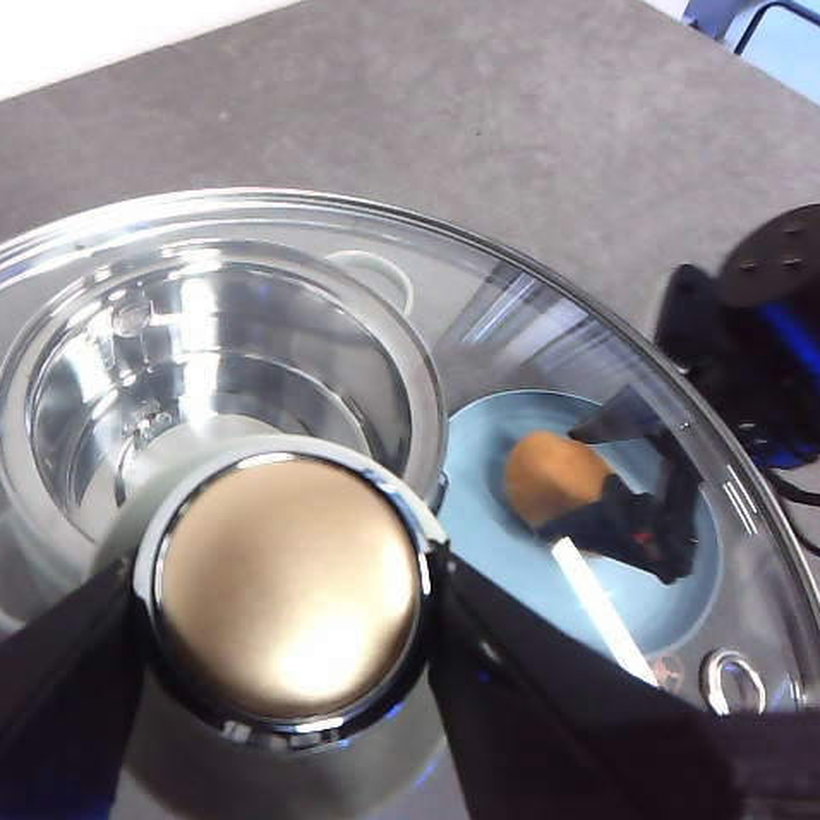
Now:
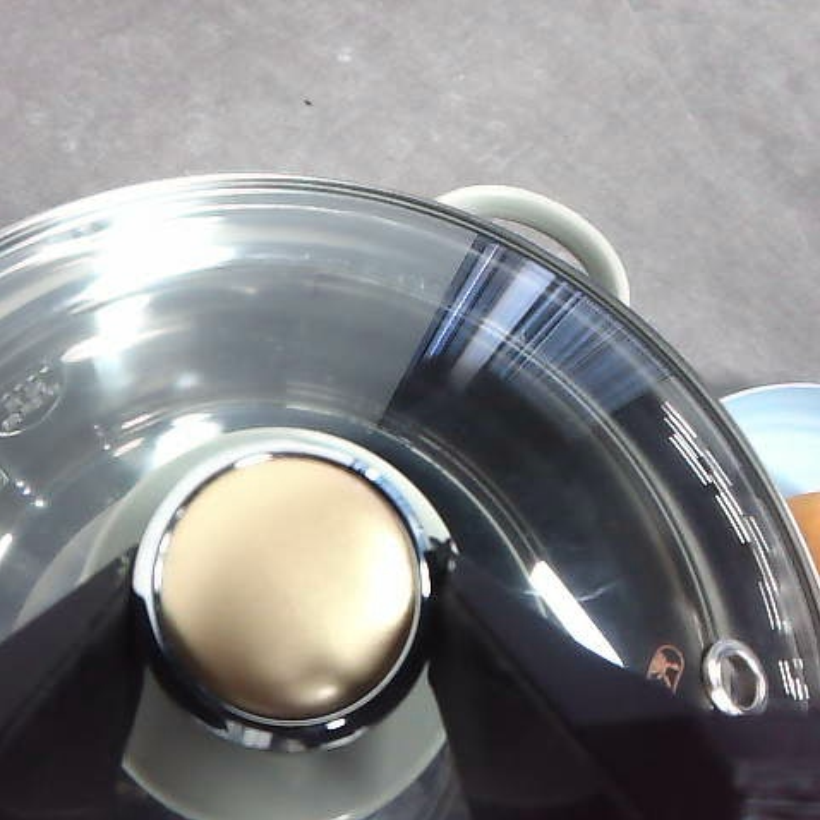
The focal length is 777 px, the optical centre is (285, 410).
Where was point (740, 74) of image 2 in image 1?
[572, 232]
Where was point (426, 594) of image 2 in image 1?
moved
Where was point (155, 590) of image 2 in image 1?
moved
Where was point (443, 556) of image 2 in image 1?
on the gripper
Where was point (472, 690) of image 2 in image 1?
on the gripper
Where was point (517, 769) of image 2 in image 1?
on the gripper
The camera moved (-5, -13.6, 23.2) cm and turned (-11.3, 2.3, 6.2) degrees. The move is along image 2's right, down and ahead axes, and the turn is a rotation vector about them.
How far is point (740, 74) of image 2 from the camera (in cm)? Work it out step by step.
Match in image 1: (572, 232)
Lens distortion: small
With the camera's turn undone = (572, 232) rotated by (11.3, -2.3, -6.2) degrees = (526, 34)
Parallax in x = 526 - 740 = -214 px
Pixels from centre = 526 - 285 = 241 px
Depth = (focal length × move right - pixels from centre × move ahead) / parallax = (777 × (-5) - 241 × 23.2) / (-214) = (-3885 - 5591.2) / (-214) = -9476.2 / (-214) = 44.3 cm
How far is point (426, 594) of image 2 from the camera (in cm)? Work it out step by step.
Match in image 1: it moved, so can't triangulate
Depth ≈ 11.8 cm
